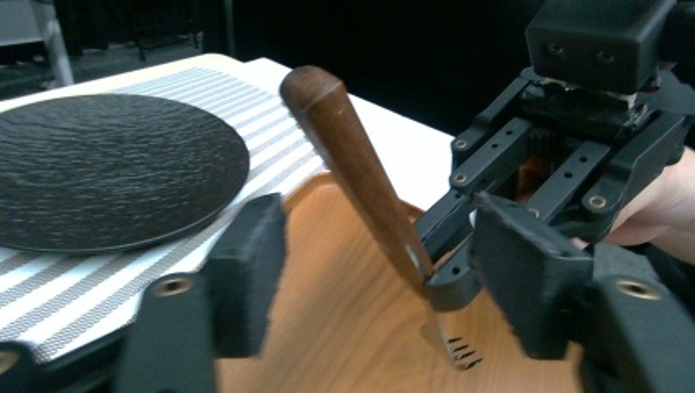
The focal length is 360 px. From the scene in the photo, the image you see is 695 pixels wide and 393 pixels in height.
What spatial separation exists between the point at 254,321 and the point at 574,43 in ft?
0.52

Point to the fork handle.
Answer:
(343, 148)

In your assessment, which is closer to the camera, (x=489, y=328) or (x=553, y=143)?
(x=553, y=143)

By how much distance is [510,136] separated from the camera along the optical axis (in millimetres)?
169

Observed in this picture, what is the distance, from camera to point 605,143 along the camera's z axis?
14.8 centimetres

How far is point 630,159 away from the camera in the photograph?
0.438ft

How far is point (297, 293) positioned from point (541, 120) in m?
0.18

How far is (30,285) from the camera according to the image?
21.3 cm

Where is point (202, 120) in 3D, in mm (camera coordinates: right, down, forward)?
(-148, -78, 362)

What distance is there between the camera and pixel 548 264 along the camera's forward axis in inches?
2.67

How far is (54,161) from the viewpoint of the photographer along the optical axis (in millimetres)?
285

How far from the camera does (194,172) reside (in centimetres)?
31.2

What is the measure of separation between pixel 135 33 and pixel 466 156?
2380 millimetres

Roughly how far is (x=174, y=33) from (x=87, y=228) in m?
2.40

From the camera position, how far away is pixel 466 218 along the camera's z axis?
0.519 feet

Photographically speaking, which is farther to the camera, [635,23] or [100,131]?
[100,131]

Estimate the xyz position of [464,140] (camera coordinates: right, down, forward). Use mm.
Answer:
(58, -28, 177)

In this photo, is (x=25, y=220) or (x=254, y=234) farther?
(x=25, y=220)
